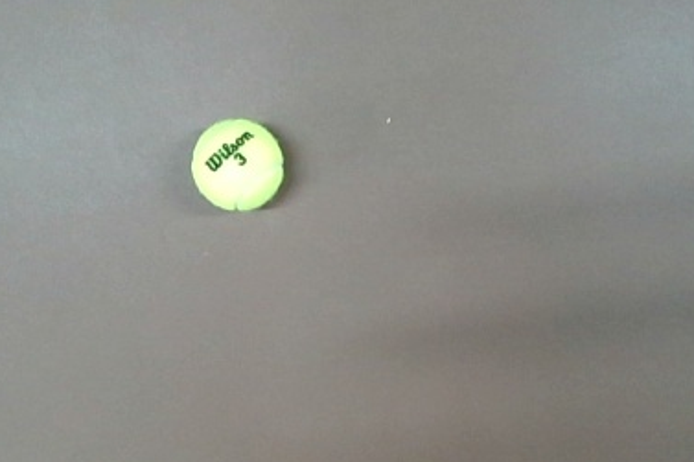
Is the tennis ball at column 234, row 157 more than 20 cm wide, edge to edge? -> No.
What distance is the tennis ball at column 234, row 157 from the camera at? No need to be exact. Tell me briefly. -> Approximately 51 cm.
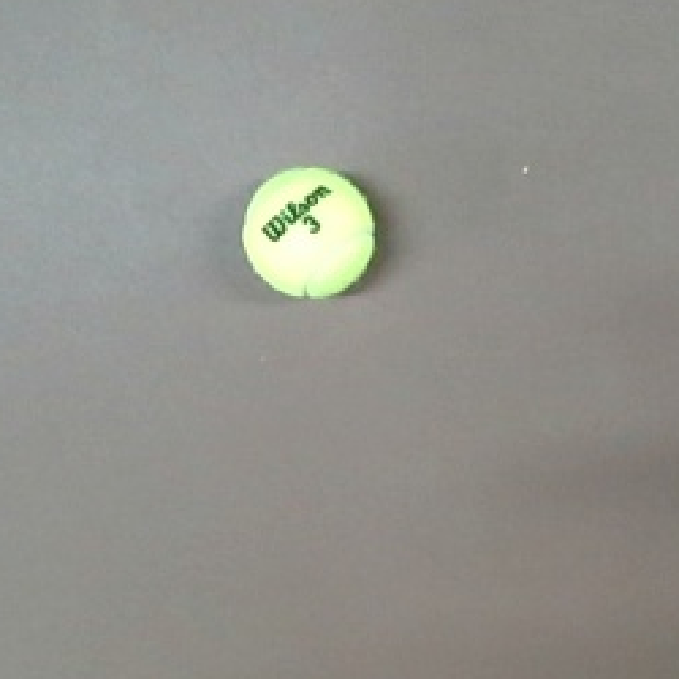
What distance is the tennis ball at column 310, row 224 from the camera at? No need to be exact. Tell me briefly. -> Approximately 53 cm.
